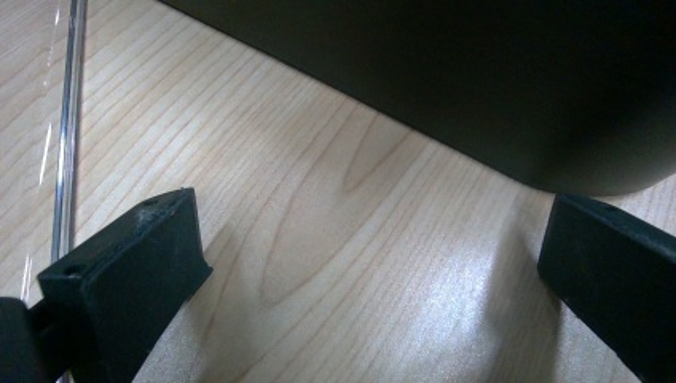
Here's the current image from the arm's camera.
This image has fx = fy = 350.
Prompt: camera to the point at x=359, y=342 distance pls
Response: roughly 3.4 in

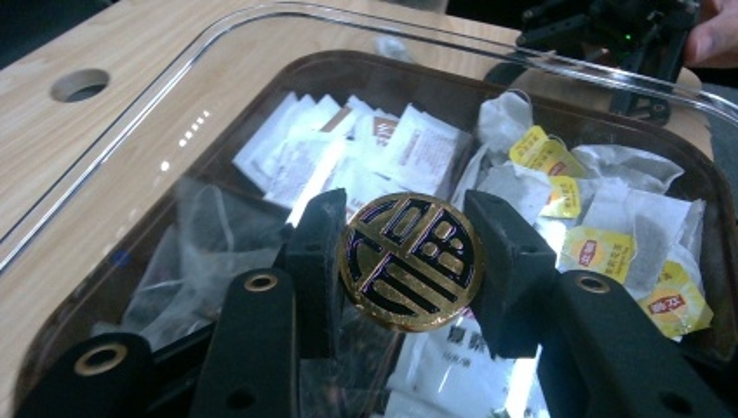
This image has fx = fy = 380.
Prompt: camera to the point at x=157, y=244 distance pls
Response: roughly 7.0 in

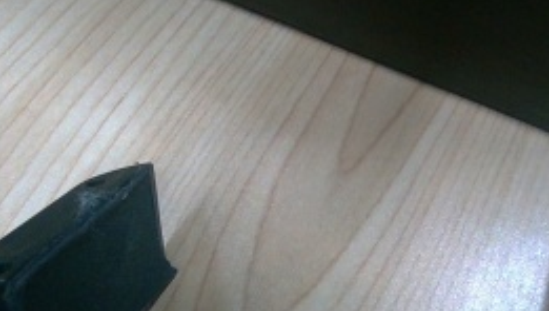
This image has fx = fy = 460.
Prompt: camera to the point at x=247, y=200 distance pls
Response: roughly 4.1 in

